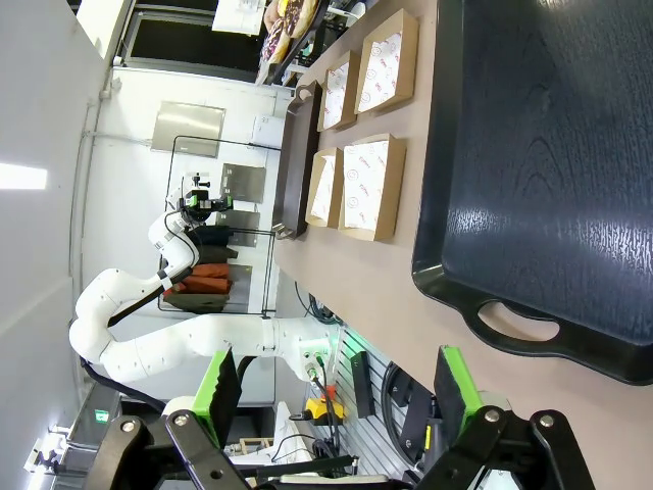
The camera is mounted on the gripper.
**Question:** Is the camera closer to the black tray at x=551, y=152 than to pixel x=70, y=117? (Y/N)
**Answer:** Y.

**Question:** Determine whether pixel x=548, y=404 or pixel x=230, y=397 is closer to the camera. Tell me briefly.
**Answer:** For pixel x=548, y=404 versus pixel x=230, y=397, closer to the camera is pixel x=230, y=397.

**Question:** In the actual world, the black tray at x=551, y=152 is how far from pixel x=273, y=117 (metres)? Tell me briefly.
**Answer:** A straight line from the black tray at x=551, y=152 to pixel x=273, y=117 would be 4.13 m long.

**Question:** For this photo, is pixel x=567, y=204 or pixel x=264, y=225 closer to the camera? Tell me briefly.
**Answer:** Of pixel x=567, y=204 and pixel x=264, y=225, nearest the camera position is pixel x=567, y=204.

